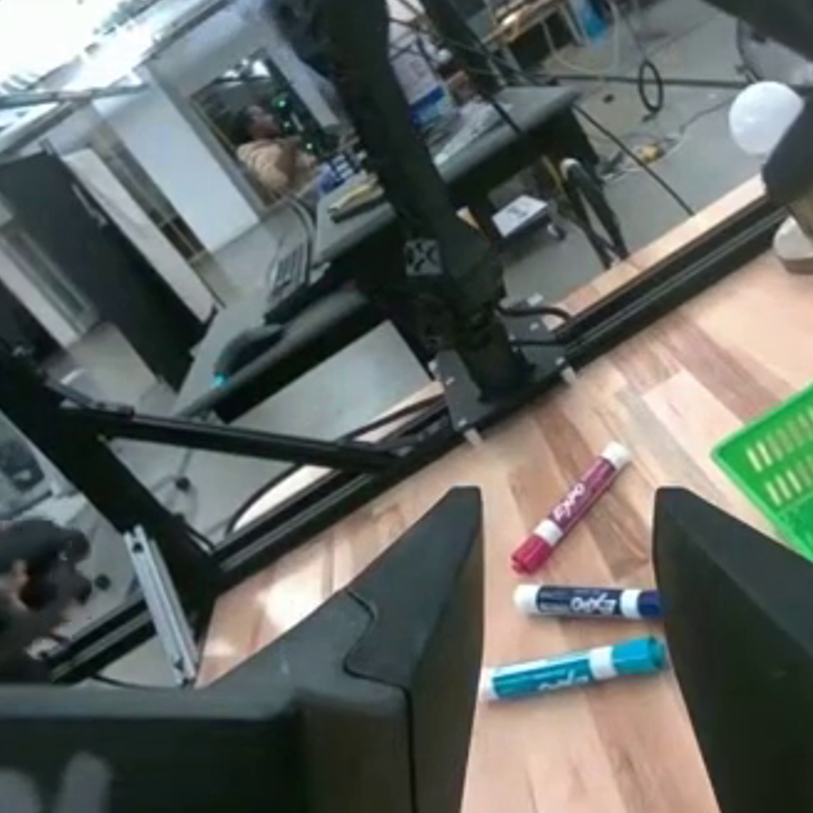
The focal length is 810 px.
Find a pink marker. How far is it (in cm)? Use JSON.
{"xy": [568, 511], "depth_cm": 56.0}
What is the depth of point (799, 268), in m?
0.670
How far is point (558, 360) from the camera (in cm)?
73.8
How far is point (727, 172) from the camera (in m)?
3.023
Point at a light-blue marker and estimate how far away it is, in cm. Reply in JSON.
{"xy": [633, 658], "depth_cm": 42.4}
